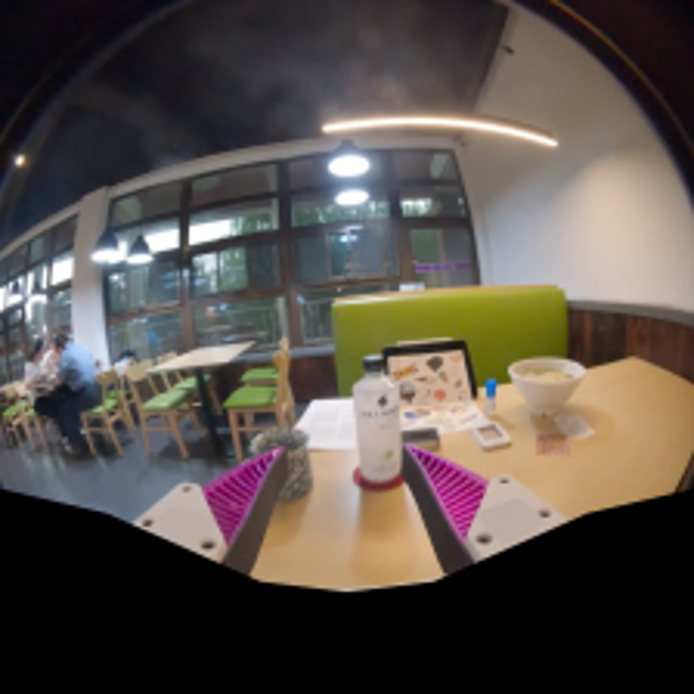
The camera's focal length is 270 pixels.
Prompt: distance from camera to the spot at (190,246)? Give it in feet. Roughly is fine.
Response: 8ft.

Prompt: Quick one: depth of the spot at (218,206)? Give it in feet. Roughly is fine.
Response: 8ft.

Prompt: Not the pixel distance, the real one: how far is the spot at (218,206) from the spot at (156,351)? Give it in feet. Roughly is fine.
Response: 6ft.

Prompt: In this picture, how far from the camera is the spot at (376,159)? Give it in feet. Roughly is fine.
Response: 8ft.

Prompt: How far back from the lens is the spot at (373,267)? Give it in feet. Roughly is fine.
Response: 8ft.

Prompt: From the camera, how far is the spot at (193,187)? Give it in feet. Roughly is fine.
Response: 8ft.

